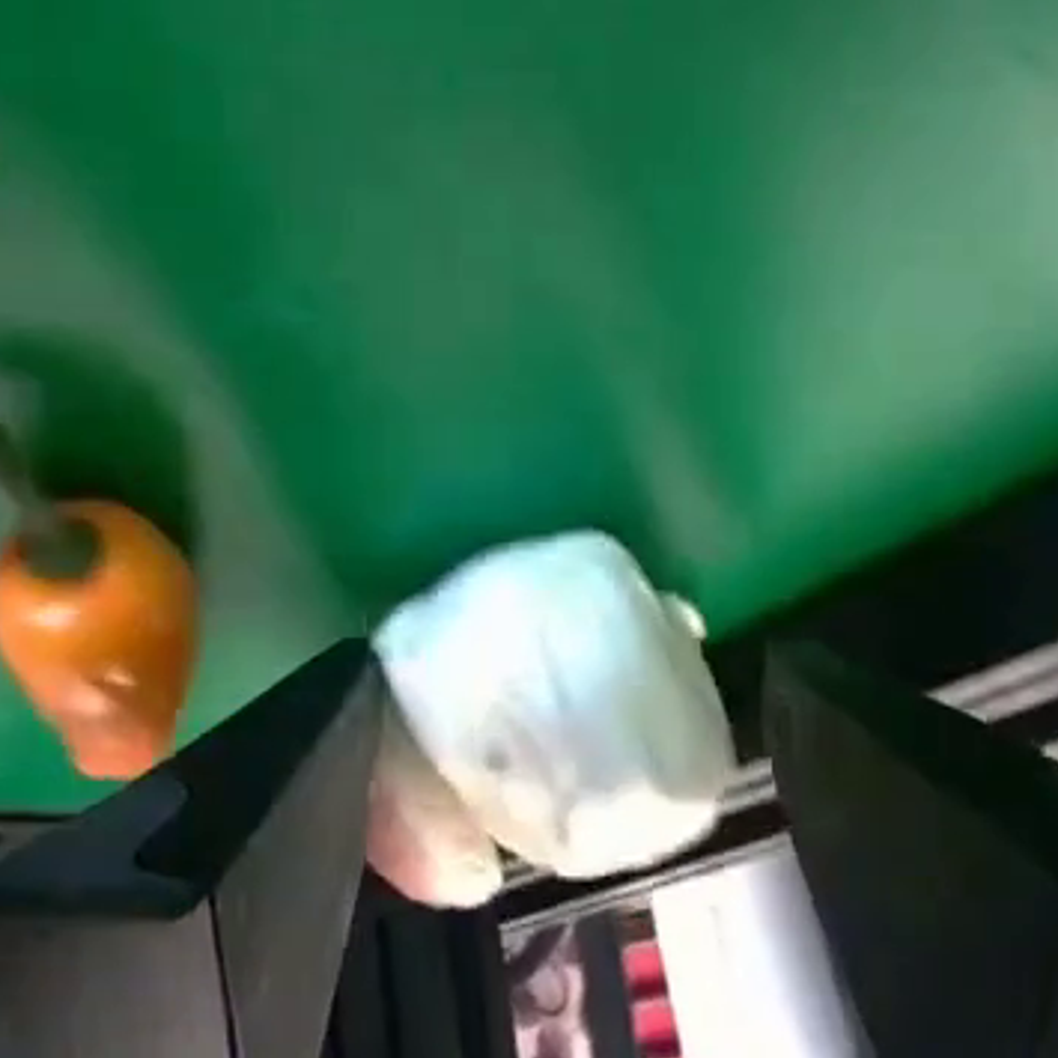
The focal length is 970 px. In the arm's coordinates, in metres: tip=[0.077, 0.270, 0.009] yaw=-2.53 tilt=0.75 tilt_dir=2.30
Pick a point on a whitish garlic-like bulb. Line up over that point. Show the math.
Whitish garlic-like bulb: pixel (555, 701)
Spot straight below the gripper: (598, 693)
Gap right in the image: about -0.006 m
Gap up in the image: about 0.015 m
Image right, in the arm's axes = (cos(yaw), sin(yaw)) = (cos(-2.53), sin(-2.53)) = (-0.819, -0.574)
Image up, in the arm's axes = (-sin(yaw), cos(yaw)) = (0.574, -0.819)
Move = gap right * image right + gap up * image up = -0.006 * (-0.819, -0.574) + 0.015 * (0.574, -0.819) = (0.014, -0.009) m
New position = tip + move = (0.077, 0.270) + (0.014, -0.009) = (0.091, 0.261) m
Distance to move = sqrt(0.014^2 + (-0.009)^2) = 0.017 m
Lined up before moving (within 0.02 m)? 0.017 < 0.02, so yes
